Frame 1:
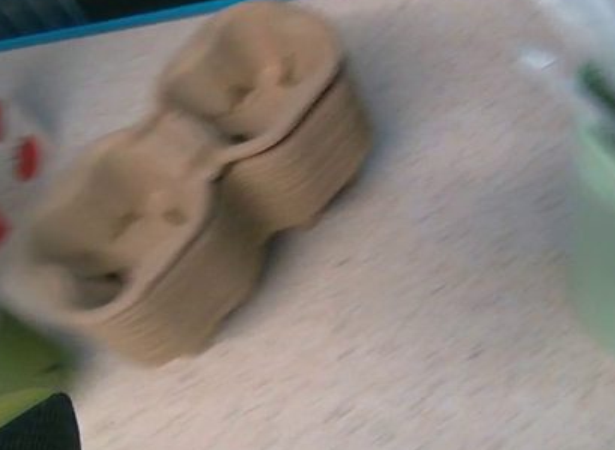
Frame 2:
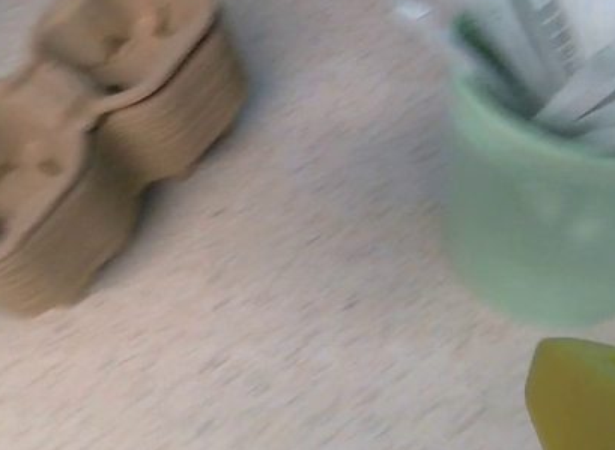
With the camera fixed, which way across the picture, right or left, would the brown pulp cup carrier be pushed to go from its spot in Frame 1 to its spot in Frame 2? left
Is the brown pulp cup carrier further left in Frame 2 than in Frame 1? yes
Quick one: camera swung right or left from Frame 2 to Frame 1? left
